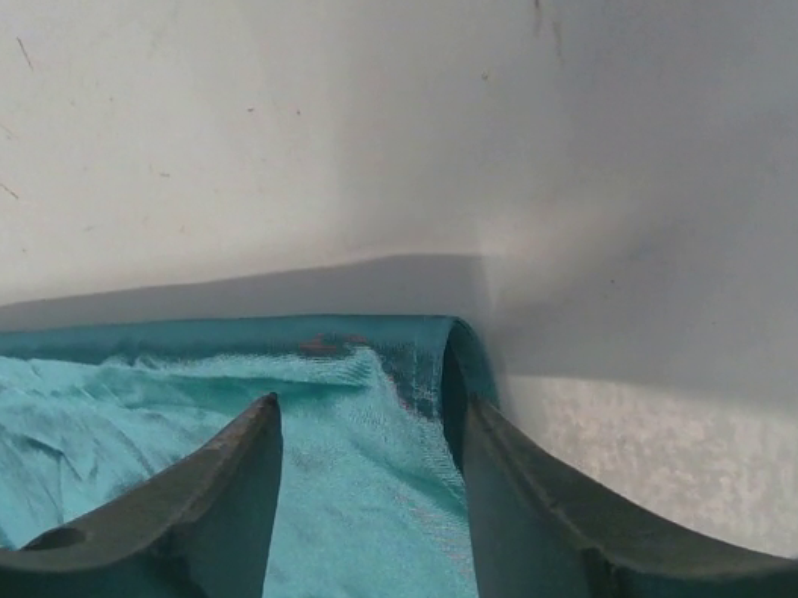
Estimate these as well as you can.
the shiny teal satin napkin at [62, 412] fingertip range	23 cm
